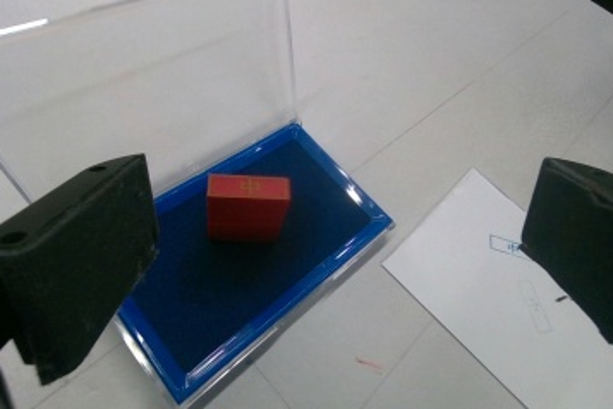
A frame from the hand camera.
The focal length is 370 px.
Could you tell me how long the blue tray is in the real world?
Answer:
5.2 inches
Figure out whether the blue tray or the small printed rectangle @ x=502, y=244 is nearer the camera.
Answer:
the blue tray
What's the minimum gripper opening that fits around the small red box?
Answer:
1.2 inches
